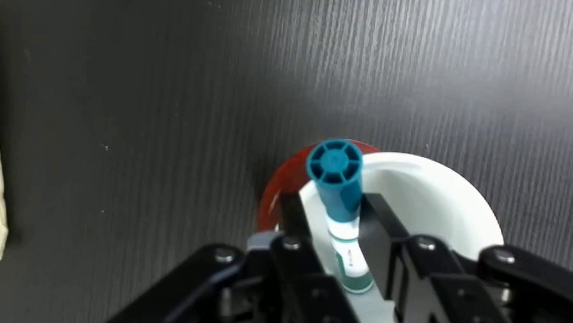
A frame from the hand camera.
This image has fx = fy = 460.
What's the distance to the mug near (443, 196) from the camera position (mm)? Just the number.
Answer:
186
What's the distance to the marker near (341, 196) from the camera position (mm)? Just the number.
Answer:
156
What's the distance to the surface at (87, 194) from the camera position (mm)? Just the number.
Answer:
258
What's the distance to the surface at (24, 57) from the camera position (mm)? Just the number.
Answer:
246
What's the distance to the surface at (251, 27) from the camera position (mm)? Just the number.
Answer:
258
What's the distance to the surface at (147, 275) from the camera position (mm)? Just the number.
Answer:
267
